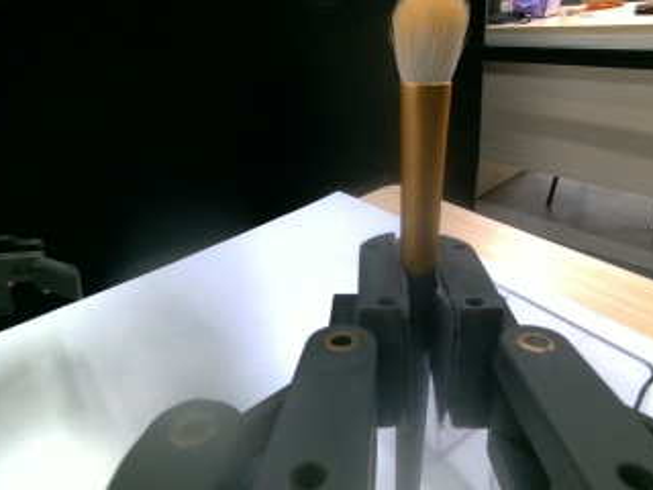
Work out how long the gold ferrule is. Answer in inches.
Answer:
Approximately 1.4 inches
In this picture, how far from the camera is the gold ferrule, in inches?
Answer:
Approximately 3.0 inches
What's the z-distance of the makeup brush at (x=431, y=21) from the camera, in inches?
Answer:
Approximately 2.7 inches
